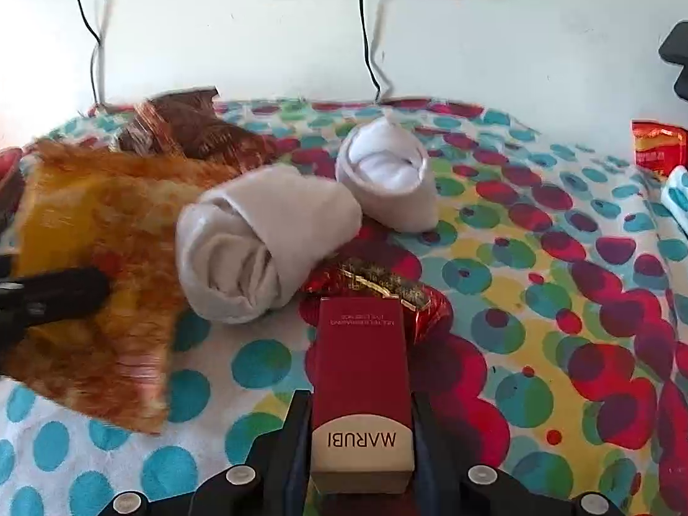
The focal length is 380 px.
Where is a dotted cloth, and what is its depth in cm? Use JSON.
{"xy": [607, 356], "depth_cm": 14.5}
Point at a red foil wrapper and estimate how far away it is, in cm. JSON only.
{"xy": [335, 278], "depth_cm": 15.7}
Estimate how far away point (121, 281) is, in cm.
13.7
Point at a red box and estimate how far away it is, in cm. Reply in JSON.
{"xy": [362, 415], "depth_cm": 10.3}
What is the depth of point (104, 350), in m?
0.131
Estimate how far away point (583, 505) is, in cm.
6.4
